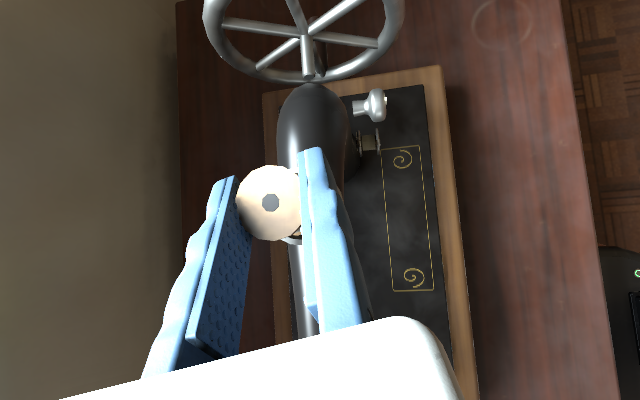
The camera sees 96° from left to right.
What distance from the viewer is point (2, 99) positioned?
0.938ft

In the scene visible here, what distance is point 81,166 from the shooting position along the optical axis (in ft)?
1.175

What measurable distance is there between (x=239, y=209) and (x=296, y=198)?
0.083ft

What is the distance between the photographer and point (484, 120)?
379mm

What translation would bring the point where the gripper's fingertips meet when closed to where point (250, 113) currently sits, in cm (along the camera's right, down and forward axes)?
(-9.9, -11.9, 30.7)

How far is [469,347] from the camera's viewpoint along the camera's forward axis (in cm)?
31.5

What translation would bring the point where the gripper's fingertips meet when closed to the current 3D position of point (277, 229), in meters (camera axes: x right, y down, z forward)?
(-0.010, 0.026, -0.016)

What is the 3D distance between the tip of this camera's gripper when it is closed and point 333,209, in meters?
0.047

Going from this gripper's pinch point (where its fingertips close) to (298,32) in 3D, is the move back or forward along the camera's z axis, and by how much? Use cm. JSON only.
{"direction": "forward", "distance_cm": 8.4}

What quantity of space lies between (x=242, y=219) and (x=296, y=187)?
0.089ft

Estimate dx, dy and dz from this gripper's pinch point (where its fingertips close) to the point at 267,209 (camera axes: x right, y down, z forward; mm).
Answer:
(-15, 17, -15)

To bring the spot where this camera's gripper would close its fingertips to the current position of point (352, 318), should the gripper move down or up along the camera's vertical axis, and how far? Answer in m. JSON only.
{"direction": "down", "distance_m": 0.040}

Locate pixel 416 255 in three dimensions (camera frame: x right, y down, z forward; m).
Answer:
(0.109, 0.063, 0.326)

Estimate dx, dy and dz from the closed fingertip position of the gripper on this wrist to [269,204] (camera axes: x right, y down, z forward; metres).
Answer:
(-0.014, 0.015, -0.015)

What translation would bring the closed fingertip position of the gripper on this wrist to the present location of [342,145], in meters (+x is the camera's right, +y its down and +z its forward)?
(0.023, -0.024, 0.061)

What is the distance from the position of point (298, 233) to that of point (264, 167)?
1.90 inches

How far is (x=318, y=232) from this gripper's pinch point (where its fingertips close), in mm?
54

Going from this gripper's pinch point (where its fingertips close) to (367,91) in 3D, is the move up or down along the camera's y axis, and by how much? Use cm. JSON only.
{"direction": "up", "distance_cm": 12.0}

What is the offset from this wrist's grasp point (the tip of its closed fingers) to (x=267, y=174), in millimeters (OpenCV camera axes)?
(-15, 3, -14)

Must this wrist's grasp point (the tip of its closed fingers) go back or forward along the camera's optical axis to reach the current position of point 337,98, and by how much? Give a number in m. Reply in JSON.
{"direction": "forward", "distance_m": 0.077}
